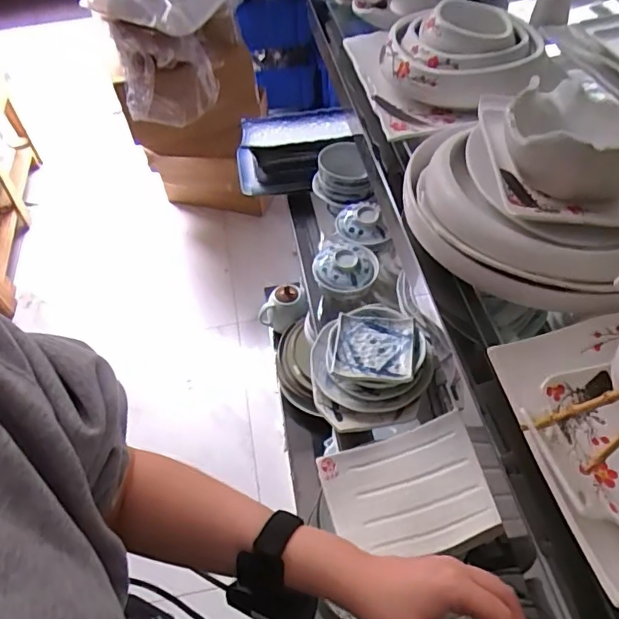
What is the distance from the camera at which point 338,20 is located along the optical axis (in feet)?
3.530

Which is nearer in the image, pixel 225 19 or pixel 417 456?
pixel 417 456

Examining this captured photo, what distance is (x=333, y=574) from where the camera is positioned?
0.365m

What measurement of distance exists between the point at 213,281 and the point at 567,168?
68.47 inches

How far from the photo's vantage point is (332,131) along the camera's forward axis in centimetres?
122.2

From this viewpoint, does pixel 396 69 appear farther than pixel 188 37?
No

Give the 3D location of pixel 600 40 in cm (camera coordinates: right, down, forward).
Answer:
(44.2, -40.9, 80.0)

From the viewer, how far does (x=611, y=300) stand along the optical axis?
0.490m

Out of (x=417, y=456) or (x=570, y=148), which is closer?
(x=570, y=148)

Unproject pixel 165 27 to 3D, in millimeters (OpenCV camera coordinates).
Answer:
(-445, -873, 1649)

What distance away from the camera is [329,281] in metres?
0.974

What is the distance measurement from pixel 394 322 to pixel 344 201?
1.239 ft

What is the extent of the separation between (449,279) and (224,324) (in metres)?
1.483

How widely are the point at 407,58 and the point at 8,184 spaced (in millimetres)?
2059

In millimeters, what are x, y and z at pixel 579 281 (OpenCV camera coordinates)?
(251, -26, 485)

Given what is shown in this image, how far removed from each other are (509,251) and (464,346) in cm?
18.4

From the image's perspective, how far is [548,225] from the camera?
1.583ft

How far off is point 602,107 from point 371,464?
49.4 cm

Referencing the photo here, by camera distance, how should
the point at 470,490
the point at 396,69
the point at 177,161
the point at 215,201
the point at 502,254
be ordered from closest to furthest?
the point at 502,254 → the point at 470,490 → the point at 396,69 → the point at 177,161 → the point at 215,201

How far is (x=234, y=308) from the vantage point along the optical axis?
6.434ft

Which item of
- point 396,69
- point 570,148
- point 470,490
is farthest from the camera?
point 396,69

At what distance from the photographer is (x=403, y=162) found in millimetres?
739

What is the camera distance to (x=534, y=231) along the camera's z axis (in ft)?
1.604
